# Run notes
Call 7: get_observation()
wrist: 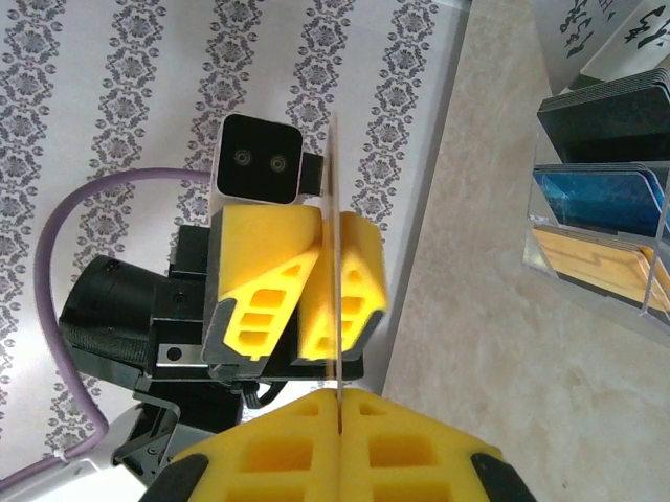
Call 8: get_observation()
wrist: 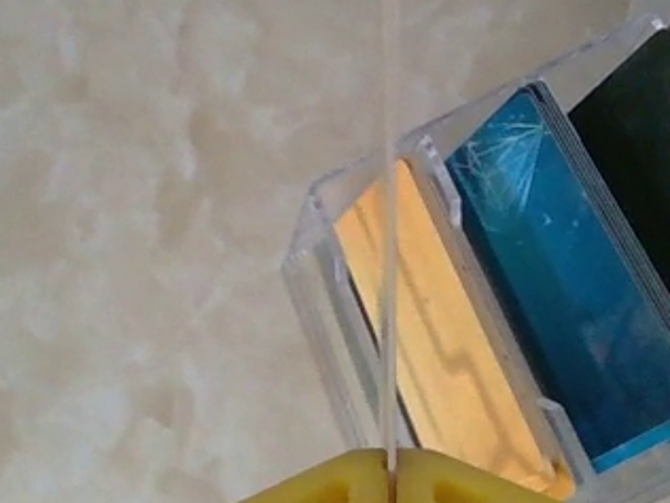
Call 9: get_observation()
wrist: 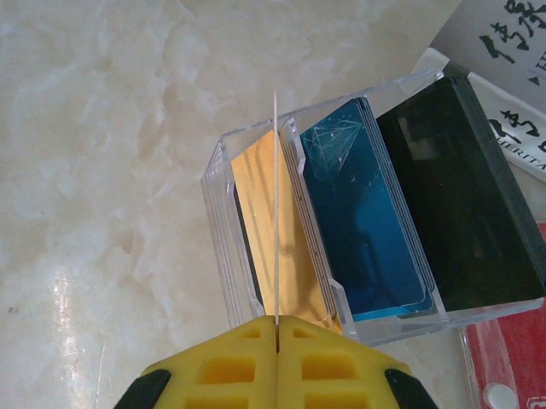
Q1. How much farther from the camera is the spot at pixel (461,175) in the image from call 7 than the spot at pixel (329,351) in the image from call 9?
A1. 44.8 cm

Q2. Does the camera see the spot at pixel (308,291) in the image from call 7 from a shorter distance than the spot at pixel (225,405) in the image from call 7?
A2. yes

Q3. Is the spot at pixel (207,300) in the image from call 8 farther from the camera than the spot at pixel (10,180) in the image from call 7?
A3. no

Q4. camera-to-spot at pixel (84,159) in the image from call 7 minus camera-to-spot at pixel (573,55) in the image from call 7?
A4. 32.4 cm

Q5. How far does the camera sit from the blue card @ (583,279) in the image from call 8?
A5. 19.6 cm

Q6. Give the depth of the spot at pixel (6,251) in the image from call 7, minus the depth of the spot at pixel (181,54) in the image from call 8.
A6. 30.0 cm

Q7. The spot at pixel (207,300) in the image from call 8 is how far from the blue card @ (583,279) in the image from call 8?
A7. 12.1 cm

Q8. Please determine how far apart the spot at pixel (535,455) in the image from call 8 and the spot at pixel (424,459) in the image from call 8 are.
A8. 10.9 cm

